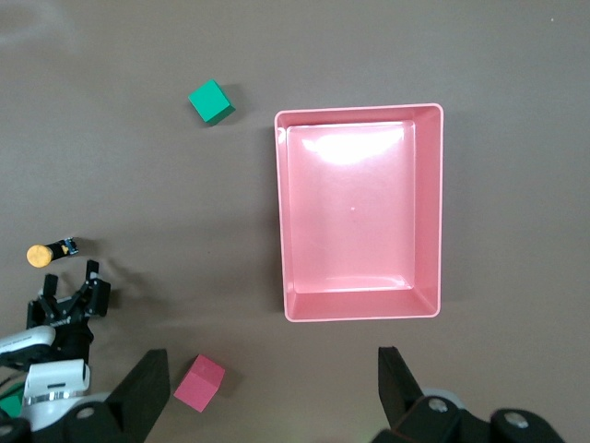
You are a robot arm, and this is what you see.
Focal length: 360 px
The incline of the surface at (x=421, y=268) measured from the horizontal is 79°.
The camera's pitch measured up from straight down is 10°.
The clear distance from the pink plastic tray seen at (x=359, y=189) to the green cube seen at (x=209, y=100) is 3 inches.
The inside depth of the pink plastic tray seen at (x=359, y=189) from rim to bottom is 3 inches.
